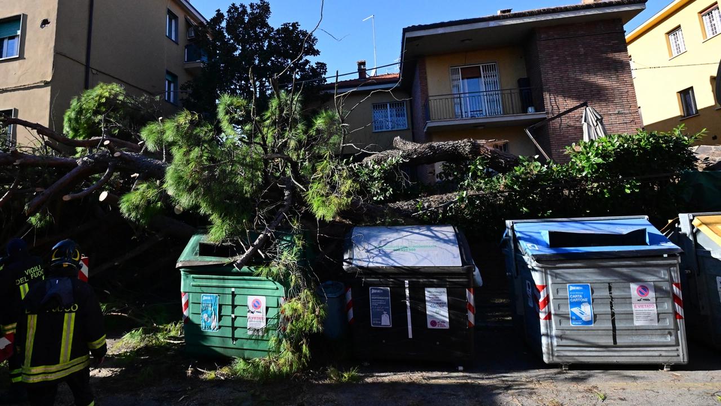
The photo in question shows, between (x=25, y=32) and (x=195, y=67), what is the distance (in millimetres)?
6203

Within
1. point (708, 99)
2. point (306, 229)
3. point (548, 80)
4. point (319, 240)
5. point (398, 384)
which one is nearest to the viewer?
point (398, 384)

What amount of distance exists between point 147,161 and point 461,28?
10907mm

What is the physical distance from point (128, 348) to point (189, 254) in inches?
67.5

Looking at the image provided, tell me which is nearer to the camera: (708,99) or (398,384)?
(398,384)

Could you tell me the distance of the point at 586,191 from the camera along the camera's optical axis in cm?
655

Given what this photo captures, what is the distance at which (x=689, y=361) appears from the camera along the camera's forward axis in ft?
14.2

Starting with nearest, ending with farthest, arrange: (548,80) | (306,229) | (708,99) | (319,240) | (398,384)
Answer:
(398,384) < (306,229) < (319,240) < (548,80) < (708,99)

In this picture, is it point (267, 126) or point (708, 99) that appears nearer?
point (267, 126)

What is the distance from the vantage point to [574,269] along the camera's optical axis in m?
4.08

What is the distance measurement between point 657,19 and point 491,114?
11.3 m

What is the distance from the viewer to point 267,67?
13664mm

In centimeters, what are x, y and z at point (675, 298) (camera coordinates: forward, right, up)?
(395, 341, -104)

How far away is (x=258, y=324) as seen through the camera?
13.7 ft

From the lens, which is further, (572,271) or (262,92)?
(262,92)

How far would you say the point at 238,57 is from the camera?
1360 centimetres

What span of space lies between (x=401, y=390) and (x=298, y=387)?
108cm

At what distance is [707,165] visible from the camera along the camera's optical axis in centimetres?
817

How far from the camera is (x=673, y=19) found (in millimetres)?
16703

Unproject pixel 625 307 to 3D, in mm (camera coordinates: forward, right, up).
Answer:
(3990, 2907, -1143)

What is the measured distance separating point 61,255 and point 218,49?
1302cm

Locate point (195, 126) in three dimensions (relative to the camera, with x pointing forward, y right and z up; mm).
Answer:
(4520, -2054, 945)

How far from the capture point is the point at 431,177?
13.3 m
